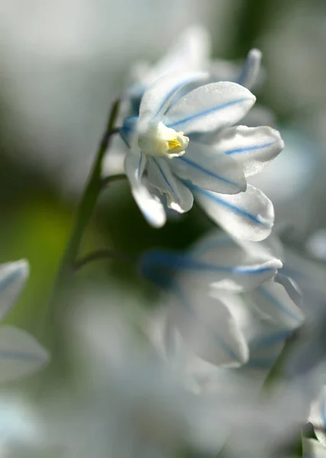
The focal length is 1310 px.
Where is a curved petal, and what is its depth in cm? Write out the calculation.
Location: (206, 271)
Edge pixels: (140, 268), (273, 274)
Size in the image = sqrt((273 - 140)**2 + (274 - 268)**2) = 133 px
Physical size ~ 1.9 cm
Distance = focal length * physical size / size in the image = 1310 * 1.9 / 133 = 18.7 cm
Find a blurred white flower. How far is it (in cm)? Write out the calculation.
Location: (219, 304)
Edge pixels: (141, 259), (289, 334)
Size in the image = sqrt((289 - 141)**2 + (334 - 259)**2) = 166 px
Physical size ~ 2.4 cm
Distance = focal length * physical size / size in the image = 1310 * 2.4 / 166 = 18.9 cm
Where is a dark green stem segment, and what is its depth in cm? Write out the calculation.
Location: (77, 235)
Edge pixels: (54, 356), (118, 100)
Size in the image = sqrt((118 - 54)**2 + (356 - 100)**2) = 264 px
Physical size ~ 3.7 cm
Distance = focal length * physical size / size in the image = 1310 * 3.7 / 264 = 18.4 cm
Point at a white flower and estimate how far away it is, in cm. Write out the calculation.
Location: (200, 155)
Edge pixels: (143, 94), (270, 230)
Size in the image = sqrt((270 - 143)**2 + (230 - 94)**2) = 186 px
Physical size ~ 2.5 cm
Distance = focal length * physical size / size in the image = 1310 * 2.5 / 186 = 17.6 cm
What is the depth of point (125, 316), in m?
0.219
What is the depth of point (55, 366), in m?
0.206
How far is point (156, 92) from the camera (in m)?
0.172
